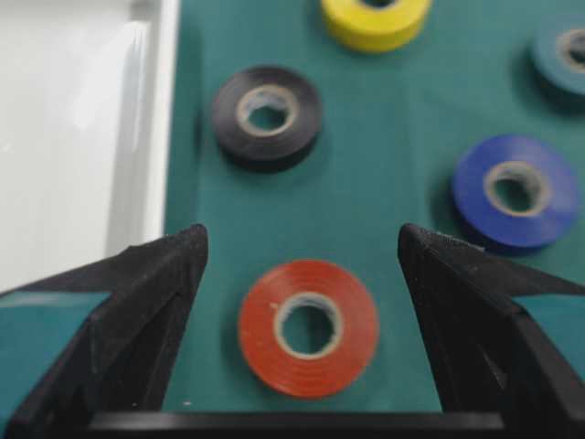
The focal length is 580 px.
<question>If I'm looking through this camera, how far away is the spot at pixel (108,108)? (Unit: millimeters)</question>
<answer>It's 390 millimeters away.</answer>
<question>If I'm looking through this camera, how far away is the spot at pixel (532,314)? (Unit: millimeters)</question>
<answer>It's 93 millimeters away.</answer>
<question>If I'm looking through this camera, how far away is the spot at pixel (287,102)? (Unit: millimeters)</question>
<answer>It's 375 millimeters away.</answer>
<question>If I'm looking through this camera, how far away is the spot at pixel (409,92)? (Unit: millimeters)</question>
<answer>It's 399 millimeters away.</answer>
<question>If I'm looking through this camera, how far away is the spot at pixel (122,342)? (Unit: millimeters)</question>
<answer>It's 114 millimeters away.</answer>
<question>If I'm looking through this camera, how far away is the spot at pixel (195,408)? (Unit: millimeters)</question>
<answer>It's 314 millimeters away.</answer>
